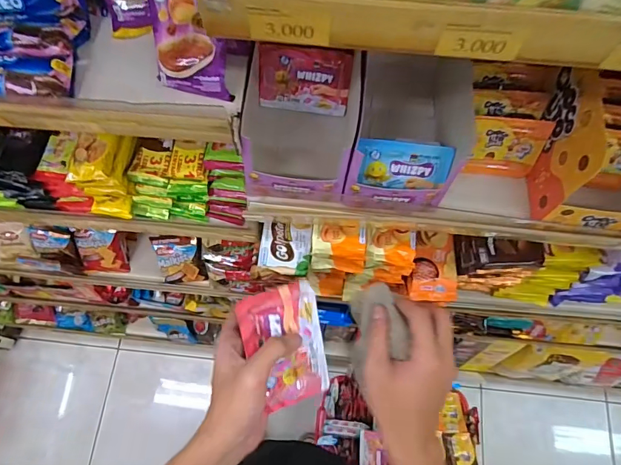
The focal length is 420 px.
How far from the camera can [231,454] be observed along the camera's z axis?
325mm

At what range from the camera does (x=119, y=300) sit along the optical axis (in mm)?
982

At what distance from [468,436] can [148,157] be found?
0.958 meters

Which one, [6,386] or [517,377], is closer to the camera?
[517,377]

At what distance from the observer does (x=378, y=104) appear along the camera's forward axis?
56.5 cm

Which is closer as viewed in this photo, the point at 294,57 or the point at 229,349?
the point at 229,349

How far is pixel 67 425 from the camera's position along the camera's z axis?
4.260 feet

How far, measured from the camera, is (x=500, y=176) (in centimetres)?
51.4

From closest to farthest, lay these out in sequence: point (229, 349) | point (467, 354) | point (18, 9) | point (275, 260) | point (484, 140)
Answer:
point (229, 349)
point (18, 9)
point (484, 140)
point (275, 260)
point (467, 354)

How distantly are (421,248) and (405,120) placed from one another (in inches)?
7.07

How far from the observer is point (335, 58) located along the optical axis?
19.91 inches

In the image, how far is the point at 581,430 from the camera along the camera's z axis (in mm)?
1249

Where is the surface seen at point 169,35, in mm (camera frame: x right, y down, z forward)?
(-116, -159, 358)

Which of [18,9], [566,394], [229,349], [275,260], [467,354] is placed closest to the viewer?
[229,349]

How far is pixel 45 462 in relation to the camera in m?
1.254

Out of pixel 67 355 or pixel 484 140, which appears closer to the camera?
pixel 484 140

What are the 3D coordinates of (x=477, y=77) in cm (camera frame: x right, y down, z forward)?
(19.4, -17.8, 51.5)

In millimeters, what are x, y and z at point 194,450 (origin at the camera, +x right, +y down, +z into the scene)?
(-94, 176, 318)

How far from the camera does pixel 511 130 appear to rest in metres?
0.478

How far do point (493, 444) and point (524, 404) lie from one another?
16.7cm

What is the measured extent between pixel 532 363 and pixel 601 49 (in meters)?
0.981

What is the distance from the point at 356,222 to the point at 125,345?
3.583ft

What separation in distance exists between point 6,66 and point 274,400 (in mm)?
373
